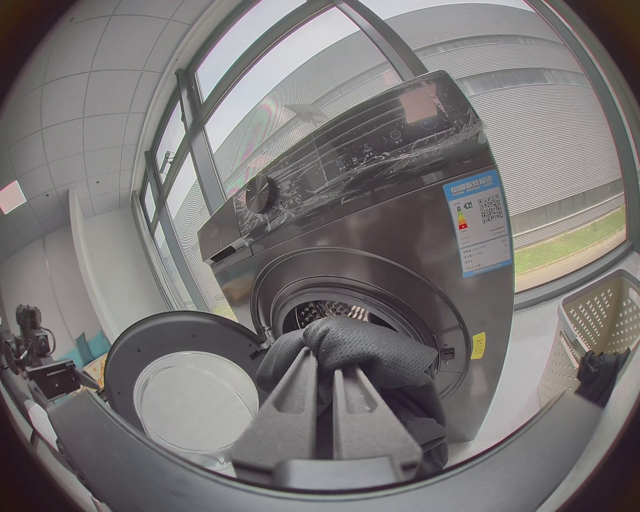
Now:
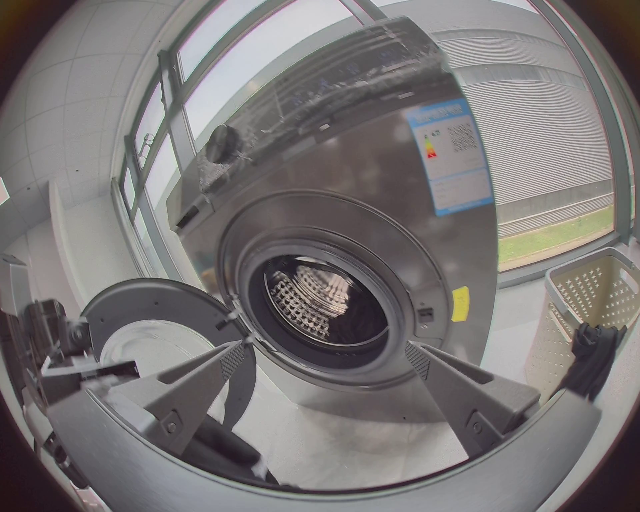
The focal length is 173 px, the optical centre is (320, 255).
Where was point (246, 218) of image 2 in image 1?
[286, 265]
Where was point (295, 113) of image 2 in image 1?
[340, 179]
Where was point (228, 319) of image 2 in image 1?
[260, 349]
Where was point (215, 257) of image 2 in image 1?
[250, 293]
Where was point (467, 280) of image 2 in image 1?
[485, 327]
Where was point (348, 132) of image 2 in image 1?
[389, 201]
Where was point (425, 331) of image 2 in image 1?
[446, 366]
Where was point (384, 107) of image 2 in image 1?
[423, 180]
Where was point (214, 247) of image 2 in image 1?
[250, 284]
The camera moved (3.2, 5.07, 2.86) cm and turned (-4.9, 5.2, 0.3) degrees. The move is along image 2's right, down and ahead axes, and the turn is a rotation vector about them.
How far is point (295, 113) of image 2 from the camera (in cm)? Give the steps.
In image 1: (340, 179)
Lens distortion: too large to triangulate
Depth by eye ~ 15.8 cm
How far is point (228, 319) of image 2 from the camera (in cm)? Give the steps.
In image 1: (260, 349)
Lens distortion: too large to triangulate
Depth by eye ~ 35.3 cm
